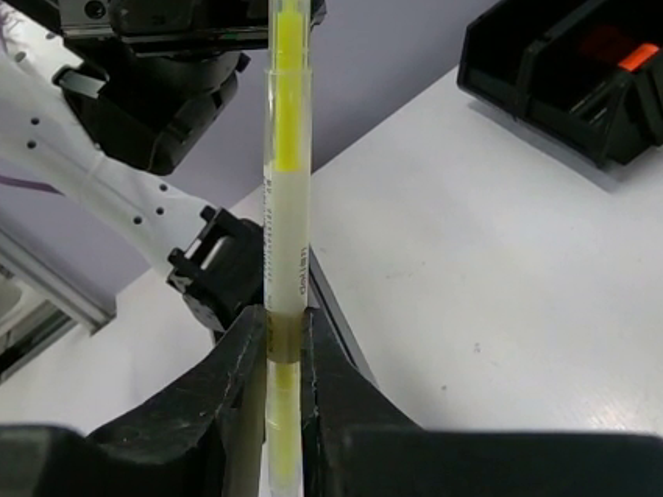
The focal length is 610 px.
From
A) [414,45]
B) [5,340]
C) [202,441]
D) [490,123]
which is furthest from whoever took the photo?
[5,340]

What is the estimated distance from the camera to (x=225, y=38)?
0.176 m

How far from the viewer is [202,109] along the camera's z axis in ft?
1.065

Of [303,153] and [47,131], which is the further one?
[47,131]

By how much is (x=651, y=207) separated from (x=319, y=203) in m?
0.376

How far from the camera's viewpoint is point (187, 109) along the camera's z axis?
312 mm

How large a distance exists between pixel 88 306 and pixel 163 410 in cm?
80.4

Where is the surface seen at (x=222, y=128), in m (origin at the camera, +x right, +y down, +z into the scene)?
(-0.141, -0.155, 0.784)

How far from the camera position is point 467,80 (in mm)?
669

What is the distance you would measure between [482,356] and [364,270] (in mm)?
178

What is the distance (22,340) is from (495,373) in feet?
2.715

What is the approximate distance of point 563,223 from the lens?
508 mm

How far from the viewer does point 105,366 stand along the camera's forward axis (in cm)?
75.4

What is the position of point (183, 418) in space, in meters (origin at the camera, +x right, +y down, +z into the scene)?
(-0.020, 0.022, 0.080)

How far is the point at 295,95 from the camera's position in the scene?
12.2cm

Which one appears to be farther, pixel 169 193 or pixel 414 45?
pixel 414 45

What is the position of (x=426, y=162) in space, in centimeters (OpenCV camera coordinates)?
(10.3, -9.4, 67.4)

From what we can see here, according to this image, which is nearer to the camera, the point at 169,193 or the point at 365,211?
the point at 169,193

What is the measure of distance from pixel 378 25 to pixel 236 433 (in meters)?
0.762

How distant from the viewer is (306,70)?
122 mm

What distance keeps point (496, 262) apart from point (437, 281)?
0.054 m

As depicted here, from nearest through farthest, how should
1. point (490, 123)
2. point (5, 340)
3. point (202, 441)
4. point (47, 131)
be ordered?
point (202, 441) → point (47, 131) → point (490, 123) → point (5, 340)

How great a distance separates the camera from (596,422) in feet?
1.266
